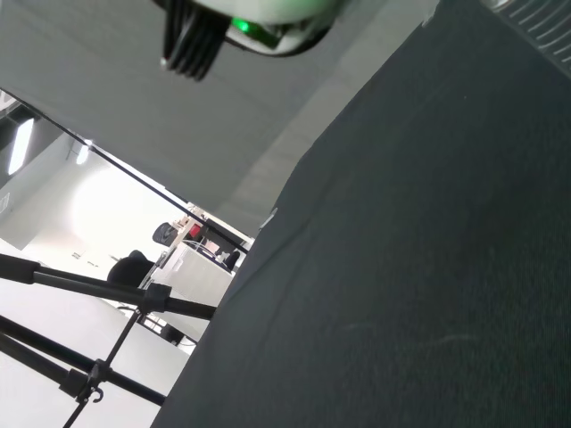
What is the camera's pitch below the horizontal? approximately 9°
